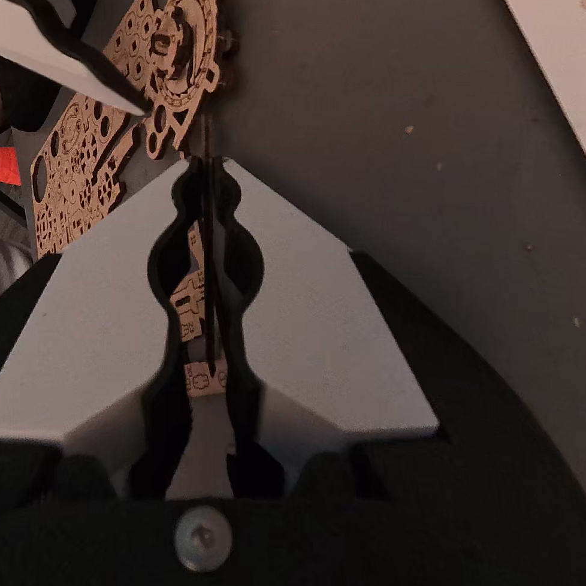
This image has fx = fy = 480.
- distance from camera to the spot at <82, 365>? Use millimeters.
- 72 millimeters from the camera.
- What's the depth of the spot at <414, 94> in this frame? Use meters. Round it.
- It's 0.11 meters away.
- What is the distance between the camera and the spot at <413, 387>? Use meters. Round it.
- About 0.08 meters from the camera.
